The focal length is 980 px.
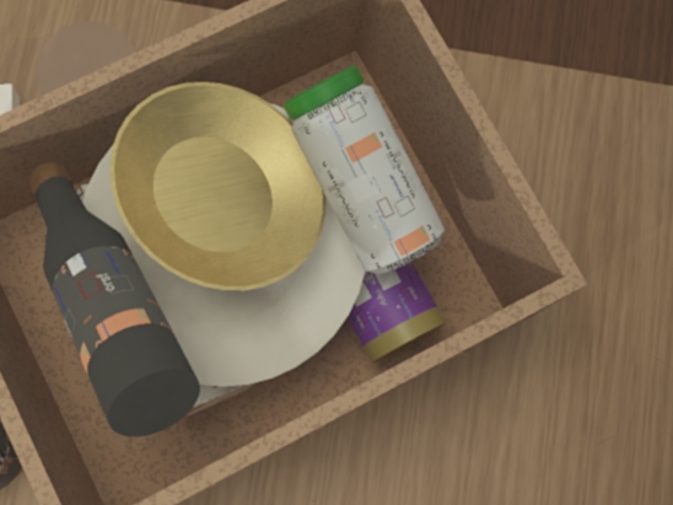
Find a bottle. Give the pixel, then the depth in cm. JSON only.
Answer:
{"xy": [111, 313], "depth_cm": 61.1}

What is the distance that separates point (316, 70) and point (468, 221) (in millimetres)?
201

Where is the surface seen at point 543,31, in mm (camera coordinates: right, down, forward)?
(351, -375, 1680)

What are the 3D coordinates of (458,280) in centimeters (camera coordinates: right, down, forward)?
(10.7, 2.5, 86.6)

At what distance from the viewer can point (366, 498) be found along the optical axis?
2.699 feet

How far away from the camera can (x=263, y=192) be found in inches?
29.41

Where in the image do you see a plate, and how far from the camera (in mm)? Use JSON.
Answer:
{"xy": [216, 187], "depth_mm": 731}

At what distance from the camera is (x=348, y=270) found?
2.521ft

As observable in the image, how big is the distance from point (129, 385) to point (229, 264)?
153mm

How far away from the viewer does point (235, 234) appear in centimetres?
72.4

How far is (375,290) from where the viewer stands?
78.8 centimetres

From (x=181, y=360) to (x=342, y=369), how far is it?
0.864 feet

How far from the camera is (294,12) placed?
759 mm

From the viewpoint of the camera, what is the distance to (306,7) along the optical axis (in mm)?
762

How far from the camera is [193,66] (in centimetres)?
75.7
